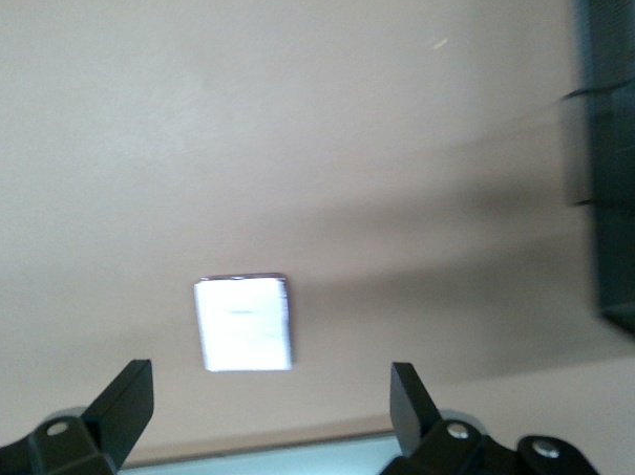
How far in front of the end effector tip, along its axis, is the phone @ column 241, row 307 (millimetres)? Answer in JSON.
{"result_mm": 191}

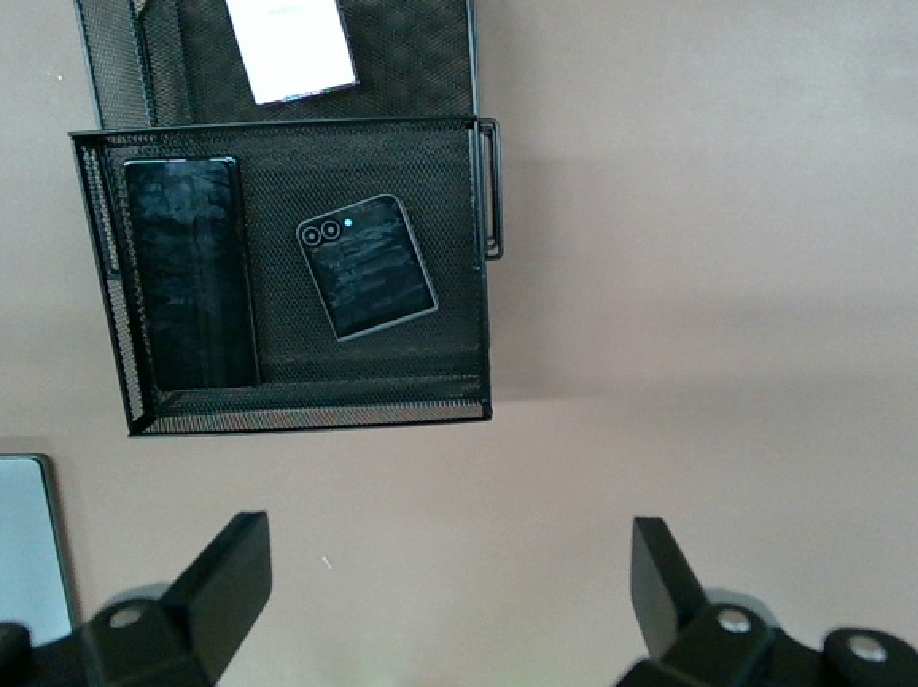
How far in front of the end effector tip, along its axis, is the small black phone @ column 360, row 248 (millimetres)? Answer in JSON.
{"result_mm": 266}

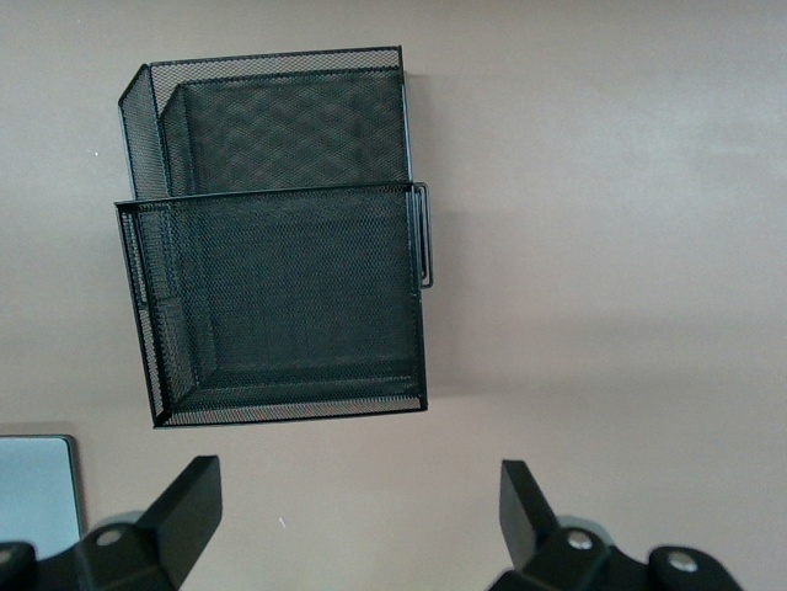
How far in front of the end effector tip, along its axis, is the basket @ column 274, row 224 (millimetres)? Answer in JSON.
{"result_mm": 384}

